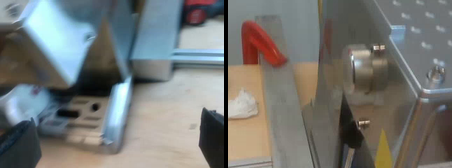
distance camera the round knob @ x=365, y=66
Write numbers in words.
twenty-eight centimetres
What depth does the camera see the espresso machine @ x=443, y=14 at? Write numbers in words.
twenty-seven centimetres
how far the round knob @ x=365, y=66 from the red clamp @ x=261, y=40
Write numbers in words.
forty-two centimetres
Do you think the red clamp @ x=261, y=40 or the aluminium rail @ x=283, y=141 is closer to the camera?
the aluminium rail
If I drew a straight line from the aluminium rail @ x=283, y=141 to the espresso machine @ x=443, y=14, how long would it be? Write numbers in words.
thirty-two centimetres
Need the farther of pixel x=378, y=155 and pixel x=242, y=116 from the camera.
pixel x=242, y=116
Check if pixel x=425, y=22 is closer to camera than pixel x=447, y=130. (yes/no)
no
